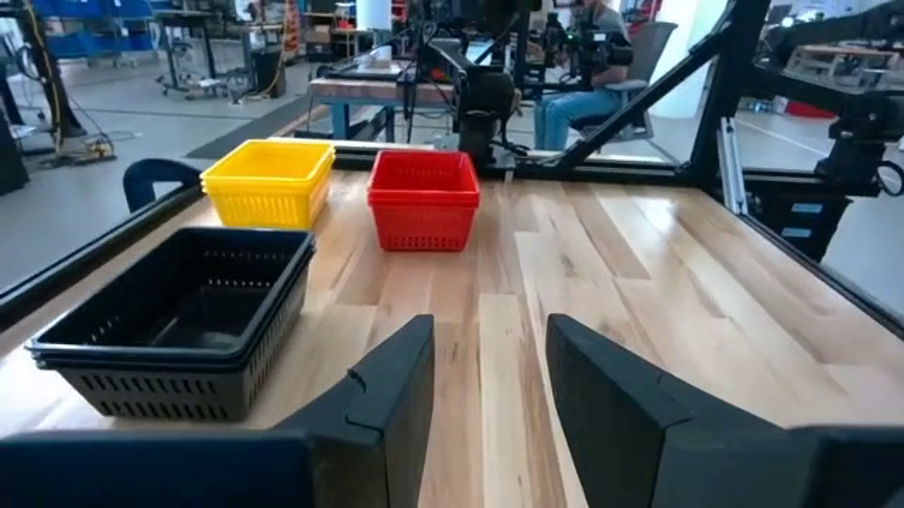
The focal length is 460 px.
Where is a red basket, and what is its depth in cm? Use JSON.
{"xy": [418, 230], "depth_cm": 47.5}
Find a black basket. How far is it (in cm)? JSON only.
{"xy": [228, 308], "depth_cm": 36.6}
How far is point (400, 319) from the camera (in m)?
0.380
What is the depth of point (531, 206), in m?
0.625
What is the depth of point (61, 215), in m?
2.254
